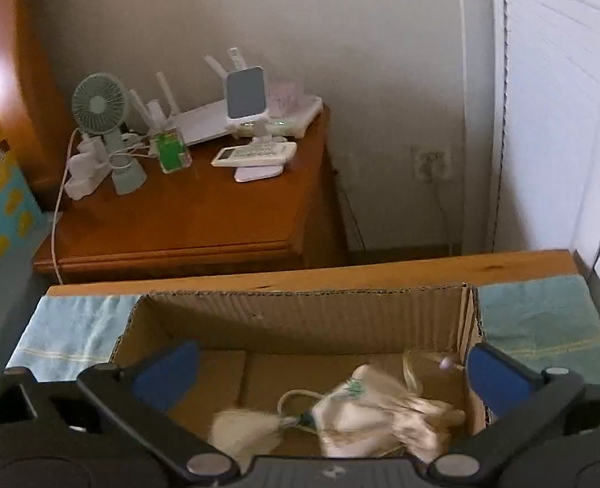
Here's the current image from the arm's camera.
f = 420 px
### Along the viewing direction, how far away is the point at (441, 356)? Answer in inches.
10.4in.

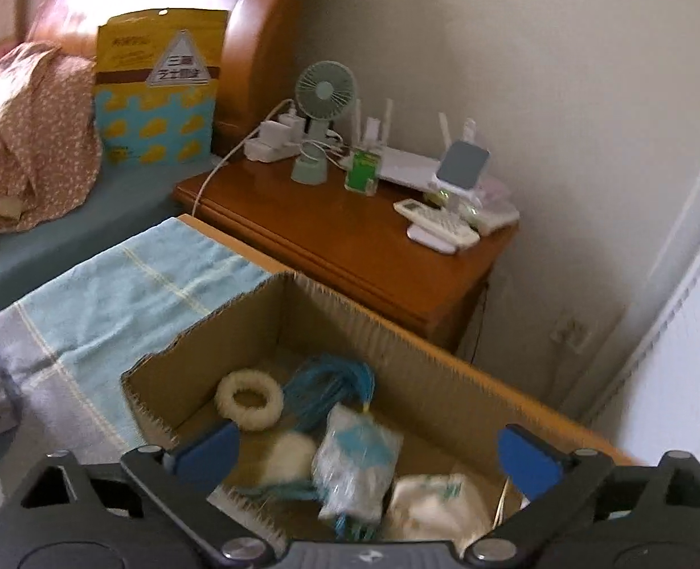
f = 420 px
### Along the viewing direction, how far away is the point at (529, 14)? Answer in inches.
23.5in.

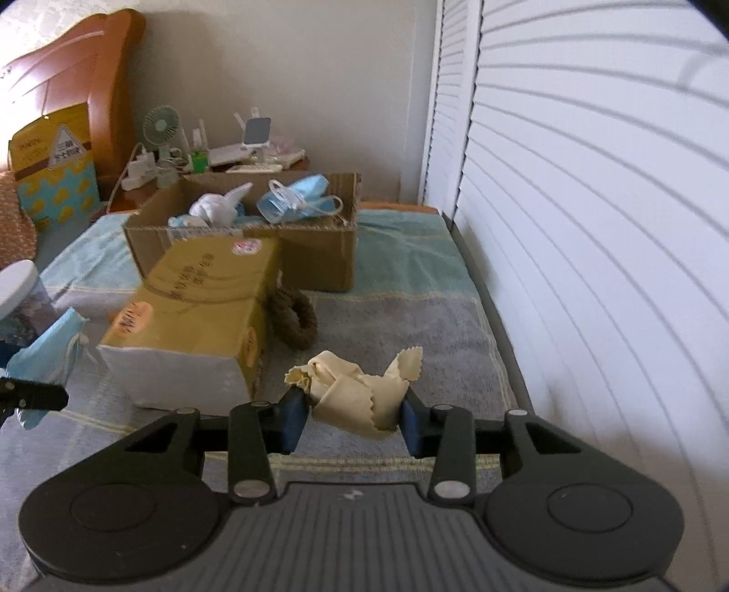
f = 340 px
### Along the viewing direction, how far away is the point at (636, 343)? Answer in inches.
4.8in.

